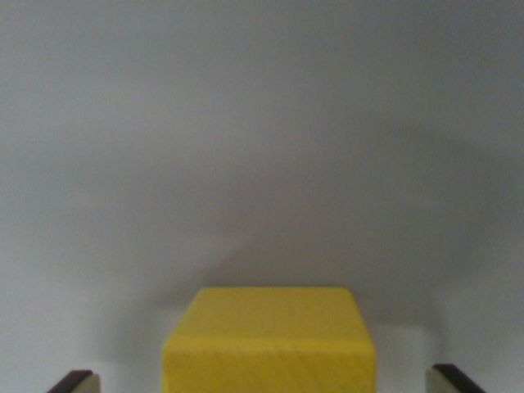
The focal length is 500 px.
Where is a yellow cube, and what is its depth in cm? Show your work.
Location: (241, 340)
Opposite edges: (167, 340), (370, 340)
Size in pixels = 370 − 167 = 203 px
Physical size ≈ 4.2 cm
Distance = focal length × physical size ÷ size in pixels = 500 × 4.2 ÷ 203 = 10.3 cm
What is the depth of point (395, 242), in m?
0.14
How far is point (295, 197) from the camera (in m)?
0.14
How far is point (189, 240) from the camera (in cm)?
14.3
